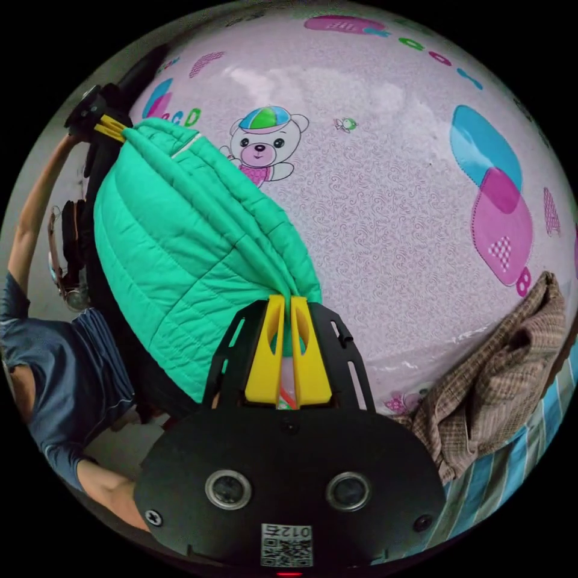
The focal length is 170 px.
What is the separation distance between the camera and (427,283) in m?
0.124

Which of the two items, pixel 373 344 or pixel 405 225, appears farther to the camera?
pixel 373 344

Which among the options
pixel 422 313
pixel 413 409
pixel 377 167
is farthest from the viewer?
pixel 413 409

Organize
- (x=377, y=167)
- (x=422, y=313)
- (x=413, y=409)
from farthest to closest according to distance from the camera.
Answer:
(x=413, y=409)
(x=422, y=313)
(x=377, y=167)

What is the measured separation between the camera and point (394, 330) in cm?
15.1

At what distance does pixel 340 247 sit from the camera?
144 millimetres

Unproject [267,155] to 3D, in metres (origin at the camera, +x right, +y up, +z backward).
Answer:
(-0.019, 0.136, -0.132)

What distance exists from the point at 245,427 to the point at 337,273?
0.140 m

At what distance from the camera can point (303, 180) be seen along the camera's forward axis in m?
0.132

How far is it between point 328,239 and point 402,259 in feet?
0.226

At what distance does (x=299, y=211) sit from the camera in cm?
14.4

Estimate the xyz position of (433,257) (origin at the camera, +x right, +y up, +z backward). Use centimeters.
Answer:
(12.9, 3.2, -11.4)

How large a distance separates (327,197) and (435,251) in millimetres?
107

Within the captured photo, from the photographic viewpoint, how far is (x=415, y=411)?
16.9 cm

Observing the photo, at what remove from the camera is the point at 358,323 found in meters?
0.163

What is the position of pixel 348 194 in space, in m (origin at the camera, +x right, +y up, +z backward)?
(0.052, 0.084, -0.124)

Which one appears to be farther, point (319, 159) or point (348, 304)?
point (348, 304)

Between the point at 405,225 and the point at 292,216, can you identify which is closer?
the point at 405,225

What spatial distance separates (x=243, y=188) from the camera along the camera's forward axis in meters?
0.122

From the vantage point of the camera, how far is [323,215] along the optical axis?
0.138 m

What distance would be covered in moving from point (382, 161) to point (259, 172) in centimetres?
11.4

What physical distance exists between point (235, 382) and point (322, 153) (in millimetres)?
176

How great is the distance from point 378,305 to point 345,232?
0.076 m
